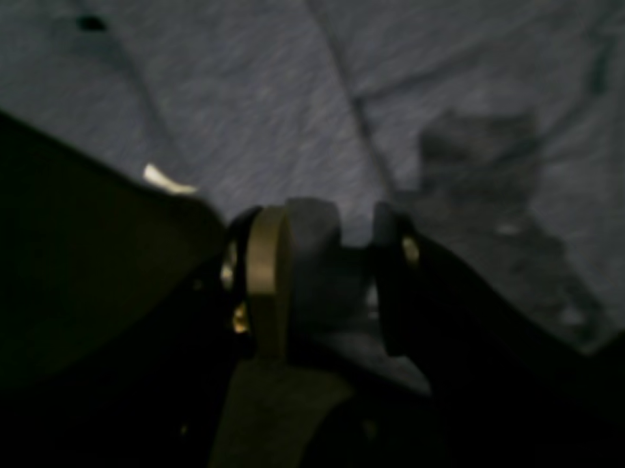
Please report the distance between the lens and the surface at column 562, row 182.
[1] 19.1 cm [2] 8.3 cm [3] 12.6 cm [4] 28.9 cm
[3] 12.6 cm
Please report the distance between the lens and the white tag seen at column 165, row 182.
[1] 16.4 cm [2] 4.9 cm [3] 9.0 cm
[1] 16.4 cm
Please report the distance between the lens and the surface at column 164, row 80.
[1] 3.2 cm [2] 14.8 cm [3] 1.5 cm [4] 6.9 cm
[2] 14.8 cm
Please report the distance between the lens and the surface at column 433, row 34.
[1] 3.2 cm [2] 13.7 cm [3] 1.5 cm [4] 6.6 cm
[2] 13.7 cm
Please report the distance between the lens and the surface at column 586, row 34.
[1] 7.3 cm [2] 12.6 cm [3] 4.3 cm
[2] 12.6 cm
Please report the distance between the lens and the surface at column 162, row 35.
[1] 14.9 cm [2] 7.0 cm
[1] 14.9 cm
